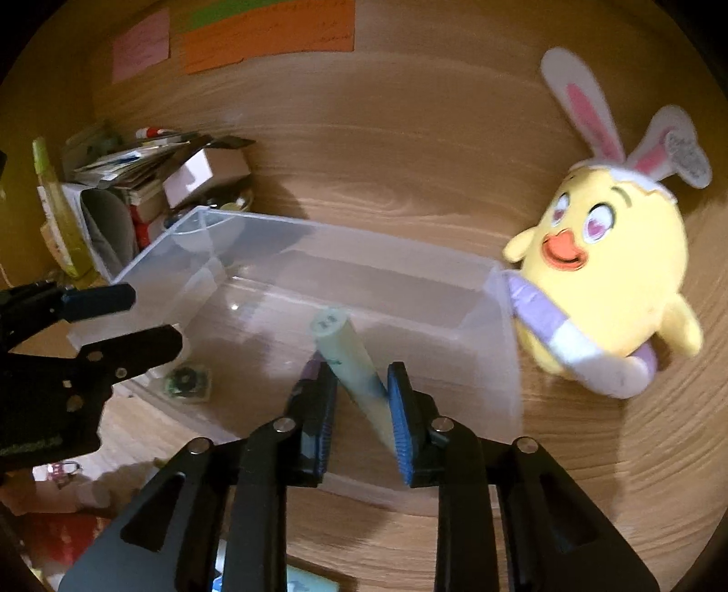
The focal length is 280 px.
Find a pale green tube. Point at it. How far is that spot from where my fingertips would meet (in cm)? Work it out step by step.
Where the fingertips would meet: at (361, 379), depth ≈ 12.9 cm
Pale green tube: at (340, 344), depth ≈ 9.9 cm
Ahead = object depth - fingertip depth = 9.9 - 12.9 = -3.0 cm
Right of the fingertips ≈ -0.8 cm
Down from the fingertips ≈ -2.2 cm
Distance = √(ahead² + right² + down²) = √((-3.0)² + (-0.8)² + (-2.2)²) = 3.8 cm
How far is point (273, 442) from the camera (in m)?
0.071
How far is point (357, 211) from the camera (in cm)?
29.6
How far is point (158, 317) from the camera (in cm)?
19.0
